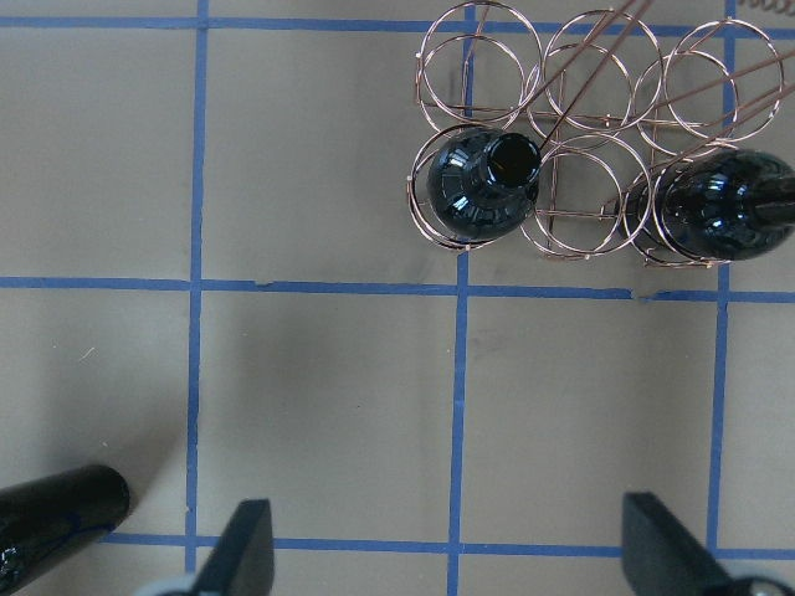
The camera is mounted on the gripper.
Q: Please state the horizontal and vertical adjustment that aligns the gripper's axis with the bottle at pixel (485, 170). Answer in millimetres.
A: 28 millimetres to the right, 108 millimetres up
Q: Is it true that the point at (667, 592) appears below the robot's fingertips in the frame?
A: yes
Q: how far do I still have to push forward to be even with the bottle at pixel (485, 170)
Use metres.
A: 0.123 metres
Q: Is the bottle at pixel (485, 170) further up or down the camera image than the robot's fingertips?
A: up
